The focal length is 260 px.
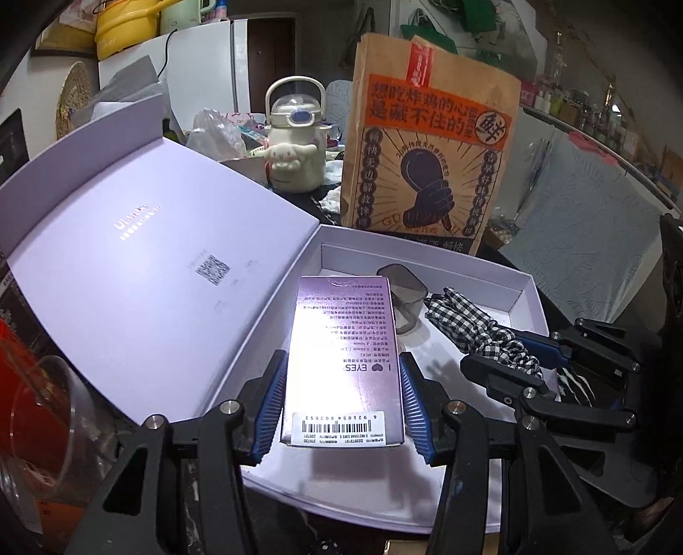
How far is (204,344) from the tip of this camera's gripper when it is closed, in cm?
8.1

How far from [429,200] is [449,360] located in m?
0.147

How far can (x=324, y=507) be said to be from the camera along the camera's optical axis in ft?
0.373

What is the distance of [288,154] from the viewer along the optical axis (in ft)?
1.112

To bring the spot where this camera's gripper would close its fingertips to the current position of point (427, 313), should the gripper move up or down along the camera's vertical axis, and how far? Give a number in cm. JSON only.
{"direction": "up", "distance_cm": 2.0}

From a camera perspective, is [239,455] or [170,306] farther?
[170,306]

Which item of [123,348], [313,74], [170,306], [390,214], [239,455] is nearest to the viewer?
[239,455]

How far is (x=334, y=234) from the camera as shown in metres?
0.249

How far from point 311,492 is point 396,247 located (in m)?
0.215

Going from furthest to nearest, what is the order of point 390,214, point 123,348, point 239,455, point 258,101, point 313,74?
point 258,101, point 313,74, point 390,214, point 123,348, point 239,455

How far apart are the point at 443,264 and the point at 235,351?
0.195 metres

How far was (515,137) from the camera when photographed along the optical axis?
3.672 feet

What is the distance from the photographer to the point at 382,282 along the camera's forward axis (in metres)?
0.140

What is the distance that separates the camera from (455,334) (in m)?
0.144

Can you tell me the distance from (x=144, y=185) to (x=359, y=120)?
0.192 meters

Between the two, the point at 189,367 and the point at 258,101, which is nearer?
the point at 189,367

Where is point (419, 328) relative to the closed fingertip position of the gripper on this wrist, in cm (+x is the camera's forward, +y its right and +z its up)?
(10.1, 7.2, -0.2)

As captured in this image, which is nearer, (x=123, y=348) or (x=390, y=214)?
(x=123, y=348)

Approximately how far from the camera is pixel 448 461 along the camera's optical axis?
62mm

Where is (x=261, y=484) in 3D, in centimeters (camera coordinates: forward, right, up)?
(13.0, -5.2, -12.7)

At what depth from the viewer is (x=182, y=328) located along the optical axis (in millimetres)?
136

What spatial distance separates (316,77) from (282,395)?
335.3 cm

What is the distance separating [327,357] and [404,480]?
11.5cm

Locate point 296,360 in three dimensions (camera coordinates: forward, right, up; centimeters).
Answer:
(11.1, -2.0, -3.1)

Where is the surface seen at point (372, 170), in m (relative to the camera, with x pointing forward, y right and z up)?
(0.210, 0.028, 0.103)

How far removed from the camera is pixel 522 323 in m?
0.209

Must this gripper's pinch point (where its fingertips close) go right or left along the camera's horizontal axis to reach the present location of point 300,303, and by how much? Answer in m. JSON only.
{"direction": "left", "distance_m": 0.020}
